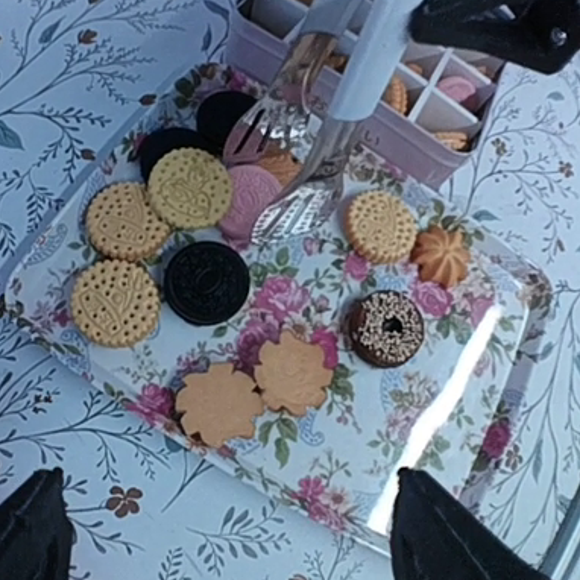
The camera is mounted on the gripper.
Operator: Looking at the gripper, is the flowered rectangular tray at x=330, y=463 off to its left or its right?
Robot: Right
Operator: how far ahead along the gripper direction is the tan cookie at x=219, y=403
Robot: 13.0 cm
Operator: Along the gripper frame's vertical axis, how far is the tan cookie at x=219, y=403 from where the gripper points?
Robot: Down: 9.6 cm
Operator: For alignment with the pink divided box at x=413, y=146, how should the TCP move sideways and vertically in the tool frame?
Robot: Right: 11.1 cm and up: 0.9 cm
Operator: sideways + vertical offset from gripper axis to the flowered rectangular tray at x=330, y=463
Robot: Right: 5.4 cm and down: 13.6 cm
